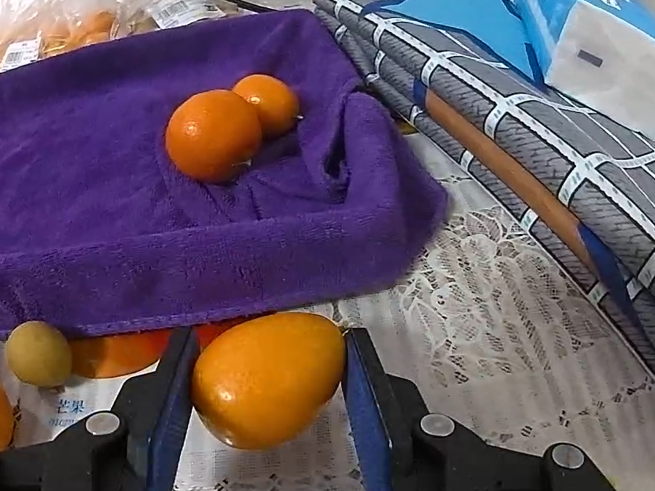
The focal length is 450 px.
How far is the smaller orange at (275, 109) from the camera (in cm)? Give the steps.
True size ≈ 3.3 cm
Edge pixels: (251, 75), (289, 130)
Apparent size = √((289 − 251)² + (130 − 75)²) = 67 px
Depth = focal length × true size ÷ apparent size = 450 × 3.3 ÷ 67 = 22.2 cm
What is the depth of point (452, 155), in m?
0.199
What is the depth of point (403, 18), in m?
0.218
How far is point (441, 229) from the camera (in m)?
0.175
